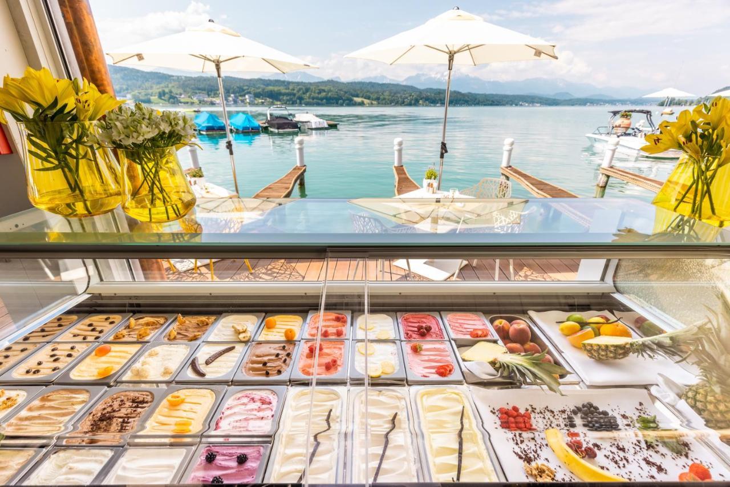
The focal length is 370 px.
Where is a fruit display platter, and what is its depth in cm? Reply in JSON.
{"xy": [605, 367], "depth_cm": 122.4}
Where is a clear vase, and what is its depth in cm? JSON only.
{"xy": [68, 169], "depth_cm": 105.2}
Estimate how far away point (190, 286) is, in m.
1.512
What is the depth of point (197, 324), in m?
1.462
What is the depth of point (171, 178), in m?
1.148
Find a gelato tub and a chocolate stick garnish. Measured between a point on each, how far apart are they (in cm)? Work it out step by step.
Gelato tub: pixel (315, 440), depth ≈ 94.7 cm
Chocolate stick garnish: pixel (317, 443), depth ≈ 93.7 cm
Gap in the image plane ≈ 0.5 cm
Depth gap = 94.7 − 93.7 = 1.0 cm
Distance = √(gap in the image plane² + depth gap²) = √(0.5² + 1.0²) = 1.1 cm
